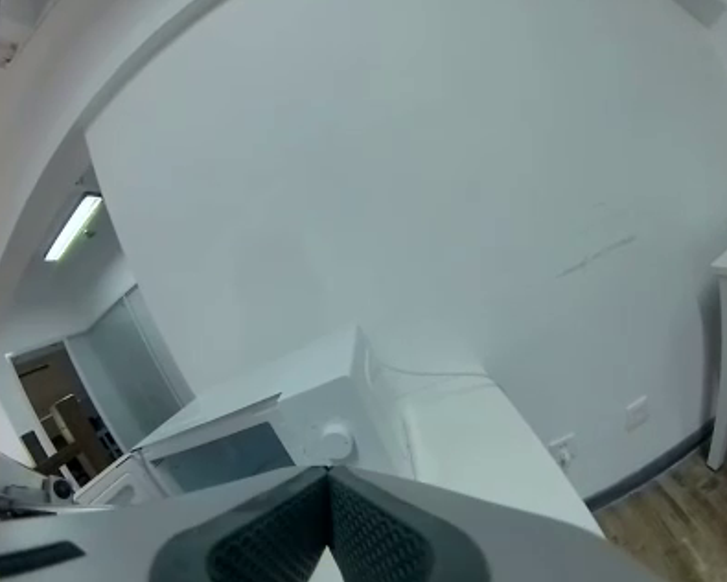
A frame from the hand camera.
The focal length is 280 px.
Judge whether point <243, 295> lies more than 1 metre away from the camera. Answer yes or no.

No

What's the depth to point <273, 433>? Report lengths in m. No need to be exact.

About 0.34 metres

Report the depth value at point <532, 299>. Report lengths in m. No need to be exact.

About 0.66 metres

